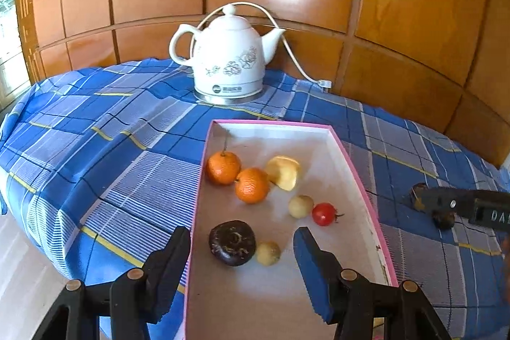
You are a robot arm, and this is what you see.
Q: Suppose the white ceramic kettle and the dark round fruit at (232, 242) were shifted, keeping their distances from the camera, so it looked straight through both. Which would be at the back, the white ceramic kettle or the dark round fruit at (232, 242)?
A: the white ceramic kettle
Q: Which should a helper touch first if told to work through the objects from right to left in this photo, the small red fruit at (323, 214) or the white ceramic kettle?
A: the small red fruit
Q: If a robot cleared objects in order of distance from the camera, nearest first, would the white ceramic kettle be cleared before the dark round fruit at (232, 242)?
A: no
Q: Would pushing the white ceramic kettle to the right, as seen from the camera, move it toward the small red fruit at (323, 214)?
A: yes
